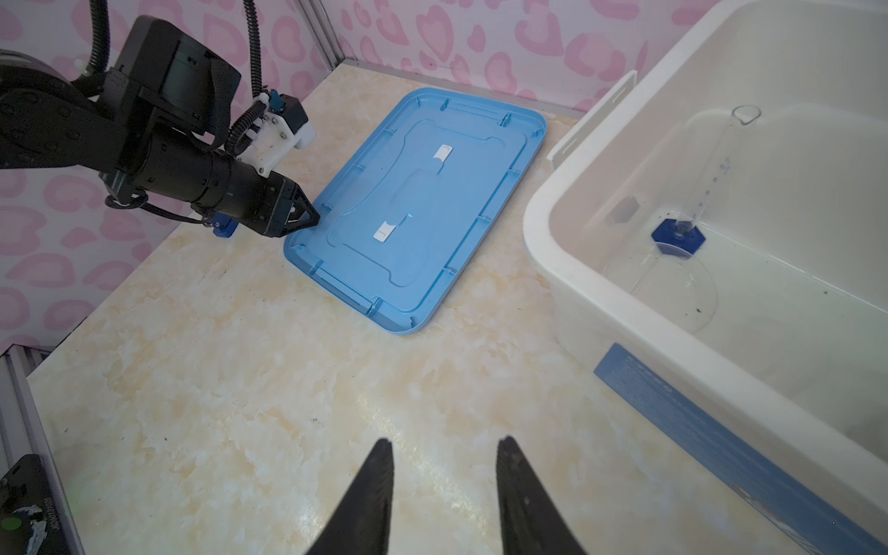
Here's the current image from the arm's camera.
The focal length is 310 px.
(1) quick one: does the white bin @ (781, 366) move right or left to get to the blue lid @ (411, 203)?
Solution: Left.
(2) The blue lid @ (411, 203) is staying where it is; to get the white bin @ (781, 366) there, must it go farther from the camera or closer to it?
Solution: Farther.
(3) quick one: in the image, would the white bin @ (781, 366) go down or up to get to the blue lid @ (411, 203)?
Solution: Up.
